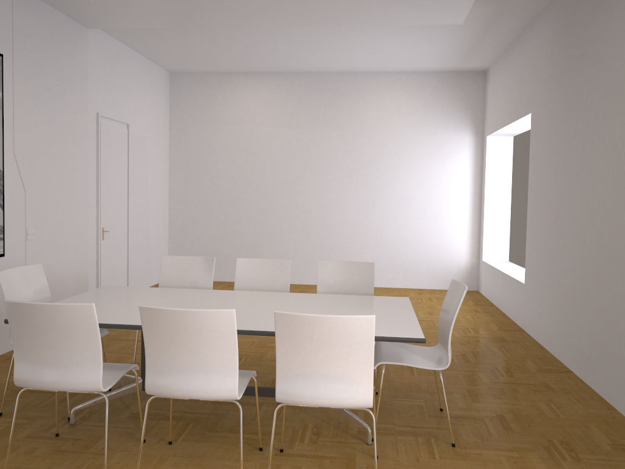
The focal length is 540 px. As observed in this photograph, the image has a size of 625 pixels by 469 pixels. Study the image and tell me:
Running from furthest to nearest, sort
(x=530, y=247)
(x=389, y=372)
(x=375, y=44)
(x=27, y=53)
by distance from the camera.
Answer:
1. (x=375, y=44)
2. (x=530, y=247)
3. (x=27, y=53)
4. (x=389, y=372)

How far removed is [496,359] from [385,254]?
3.97 meters

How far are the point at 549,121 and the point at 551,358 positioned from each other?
2326 millimetres

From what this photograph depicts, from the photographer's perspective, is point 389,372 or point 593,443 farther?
point 389,372

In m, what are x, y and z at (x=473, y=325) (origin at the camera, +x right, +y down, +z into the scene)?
(1.88, 1.20, 6.31)

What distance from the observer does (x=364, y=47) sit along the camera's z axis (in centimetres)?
734

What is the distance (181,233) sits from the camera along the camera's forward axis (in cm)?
921

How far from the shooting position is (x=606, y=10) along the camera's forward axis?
13.7ft

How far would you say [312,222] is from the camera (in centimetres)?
897

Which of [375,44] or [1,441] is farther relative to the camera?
[375,44]

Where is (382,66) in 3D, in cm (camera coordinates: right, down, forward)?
(109, -243, 837)

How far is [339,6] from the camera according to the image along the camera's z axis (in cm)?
528

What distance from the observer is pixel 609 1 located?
13.5 feet

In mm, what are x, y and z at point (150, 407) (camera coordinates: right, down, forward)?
(-1111, 1264, 3710)

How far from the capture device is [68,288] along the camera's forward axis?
19.3 ft

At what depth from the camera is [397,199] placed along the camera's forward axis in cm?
881

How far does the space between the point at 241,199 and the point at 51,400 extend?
5.56 meters

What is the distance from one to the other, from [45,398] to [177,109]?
6.17m

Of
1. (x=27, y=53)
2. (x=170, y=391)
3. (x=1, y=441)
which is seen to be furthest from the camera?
(x=27, y=53)

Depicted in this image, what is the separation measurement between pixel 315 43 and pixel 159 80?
9.53ft

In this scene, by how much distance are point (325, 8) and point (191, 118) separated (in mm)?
4351

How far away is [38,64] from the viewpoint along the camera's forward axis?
17.3ft
